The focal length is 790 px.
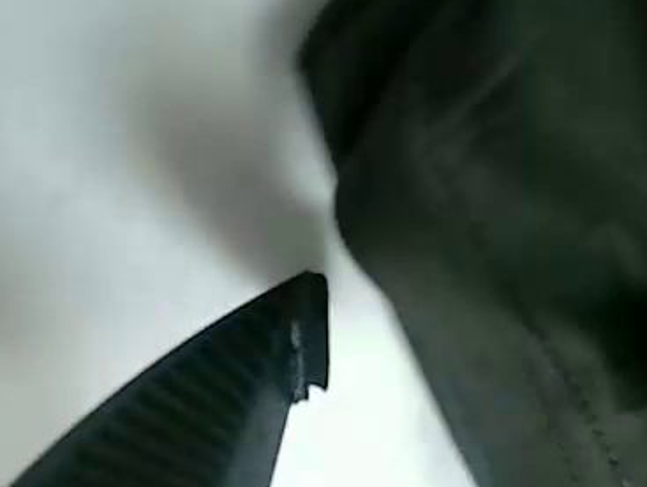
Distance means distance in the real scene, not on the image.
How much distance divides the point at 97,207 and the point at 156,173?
0.011 metres

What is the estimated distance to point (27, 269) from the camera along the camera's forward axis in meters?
0.125

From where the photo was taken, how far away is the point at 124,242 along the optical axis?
0.120m

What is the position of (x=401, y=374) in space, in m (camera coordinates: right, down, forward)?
(0.012, 0.021, 0.129)

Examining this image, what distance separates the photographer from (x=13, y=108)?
11.1 centimetres

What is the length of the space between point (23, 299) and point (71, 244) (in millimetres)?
14

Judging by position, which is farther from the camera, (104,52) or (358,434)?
(358,434)

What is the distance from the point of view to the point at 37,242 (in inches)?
4.79

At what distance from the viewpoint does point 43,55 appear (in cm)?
10.6

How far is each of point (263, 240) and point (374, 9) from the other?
0.123 ft

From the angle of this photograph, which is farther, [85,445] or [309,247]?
[309,247]

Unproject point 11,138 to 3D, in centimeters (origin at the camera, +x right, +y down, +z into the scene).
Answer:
(-4.3, -1.5, 11.3)

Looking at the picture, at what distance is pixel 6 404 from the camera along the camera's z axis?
14.1 cm

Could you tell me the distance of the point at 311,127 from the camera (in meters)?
0.109

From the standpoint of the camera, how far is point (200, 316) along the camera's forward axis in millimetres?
126

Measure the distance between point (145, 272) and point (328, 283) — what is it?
28 millimetres

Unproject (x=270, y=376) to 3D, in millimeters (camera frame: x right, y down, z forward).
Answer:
(-7, 18, 110)

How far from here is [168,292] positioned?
124mm

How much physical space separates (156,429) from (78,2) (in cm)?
5.4
